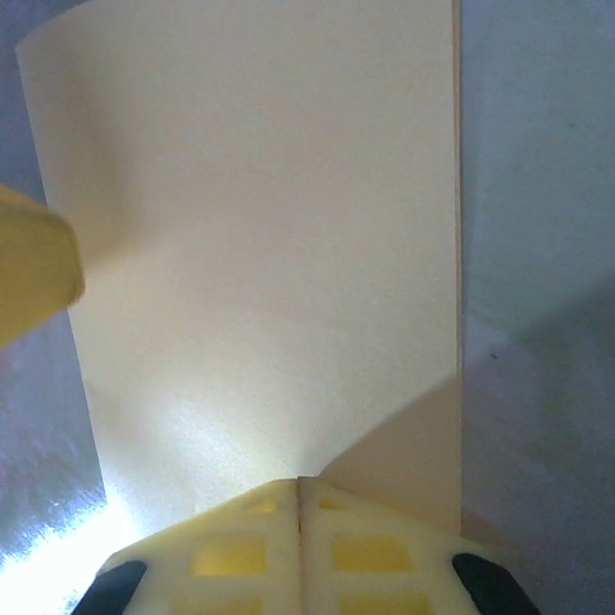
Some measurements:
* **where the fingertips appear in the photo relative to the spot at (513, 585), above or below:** above
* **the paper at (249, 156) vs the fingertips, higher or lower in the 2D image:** higher
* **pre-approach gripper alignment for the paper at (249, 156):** left by 0.009 m, then up by 0.060 m
